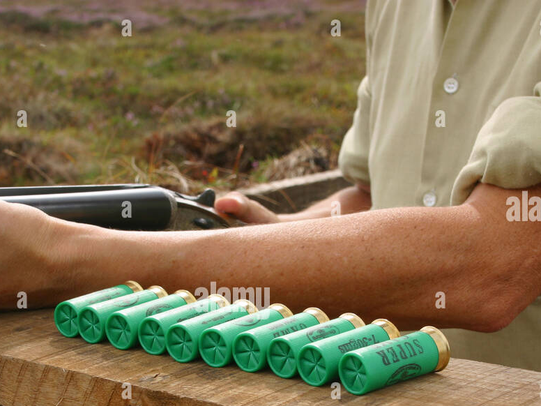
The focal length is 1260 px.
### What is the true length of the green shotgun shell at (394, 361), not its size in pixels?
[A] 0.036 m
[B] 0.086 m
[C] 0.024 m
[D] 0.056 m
[D]

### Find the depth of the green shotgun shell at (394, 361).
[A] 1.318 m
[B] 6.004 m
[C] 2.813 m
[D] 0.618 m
[D]

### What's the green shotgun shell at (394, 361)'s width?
0.021 m

